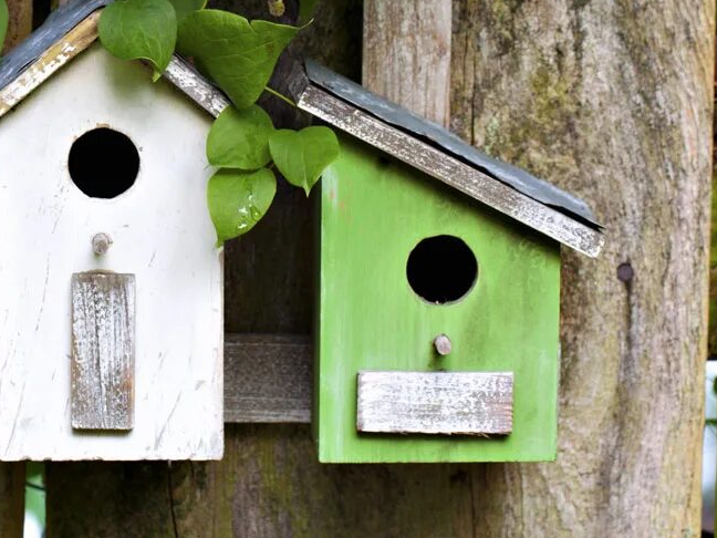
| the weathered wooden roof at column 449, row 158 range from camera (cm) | 69.2 |
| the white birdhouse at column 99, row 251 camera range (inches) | 27.4 |
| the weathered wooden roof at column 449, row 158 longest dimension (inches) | 4.1 |
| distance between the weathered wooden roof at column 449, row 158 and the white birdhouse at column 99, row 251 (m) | 0.113 |
